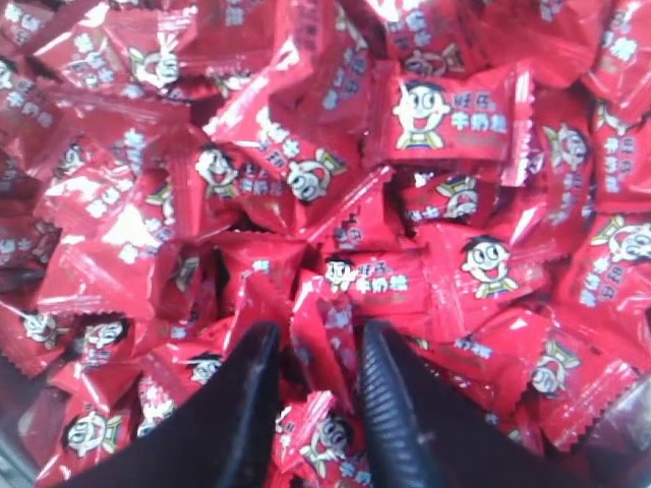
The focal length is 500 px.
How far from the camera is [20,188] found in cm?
16.1

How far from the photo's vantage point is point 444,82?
0.393 ft

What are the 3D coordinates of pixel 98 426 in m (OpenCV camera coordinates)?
(-0.068, 0.062, 0.153)

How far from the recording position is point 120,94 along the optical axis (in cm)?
11.7

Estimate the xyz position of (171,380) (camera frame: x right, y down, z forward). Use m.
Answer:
(-0.045, 0.047, 0.150)

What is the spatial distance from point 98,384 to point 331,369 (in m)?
0.075

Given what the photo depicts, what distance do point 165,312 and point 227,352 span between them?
0.021 meters

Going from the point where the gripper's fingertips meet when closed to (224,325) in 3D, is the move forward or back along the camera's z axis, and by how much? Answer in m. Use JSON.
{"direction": "forward", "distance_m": 0.026}

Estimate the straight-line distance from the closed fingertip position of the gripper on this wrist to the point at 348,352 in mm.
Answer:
12

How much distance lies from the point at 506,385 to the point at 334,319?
5.0 centimetres

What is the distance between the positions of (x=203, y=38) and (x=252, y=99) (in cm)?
1.7

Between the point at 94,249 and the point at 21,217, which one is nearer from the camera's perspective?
the point at 94,249

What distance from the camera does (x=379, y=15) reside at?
0.117m

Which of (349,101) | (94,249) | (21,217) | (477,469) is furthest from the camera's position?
(21,217)

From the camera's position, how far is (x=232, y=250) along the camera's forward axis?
147mm

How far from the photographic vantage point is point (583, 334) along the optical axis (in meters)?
0.138

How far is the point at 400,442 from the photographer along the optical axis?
77 mm

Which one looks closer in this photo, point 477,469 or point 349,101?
point 477,469

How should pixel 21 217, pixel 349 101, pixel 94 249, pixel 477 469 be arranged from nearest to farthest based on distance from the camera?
pixel 477 469 → pixel 349 101 → pixel 94 249 → pixel 21 217

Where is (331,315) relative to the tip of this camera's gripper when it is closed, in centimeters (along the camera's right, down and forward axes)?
(0.2, -0.8, 0.8)

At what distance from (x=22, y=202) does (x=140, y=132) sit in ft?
0.225

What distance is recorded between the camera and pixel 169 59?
0.455 feet

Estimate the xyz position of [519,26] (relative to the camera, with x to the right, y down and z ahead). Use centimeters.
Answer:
(4.9, -5.0, 12.8)

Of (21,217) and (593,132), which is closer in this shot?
(593,132)

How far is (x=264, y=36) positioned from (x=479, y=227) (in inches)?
2.99

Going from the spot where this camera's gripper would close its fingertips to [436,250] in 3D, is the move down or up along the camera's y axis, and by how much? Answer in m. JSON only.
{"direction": "up", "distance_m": 0.024}

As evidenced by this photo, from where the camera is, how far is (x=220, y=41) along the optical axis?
11.8cm
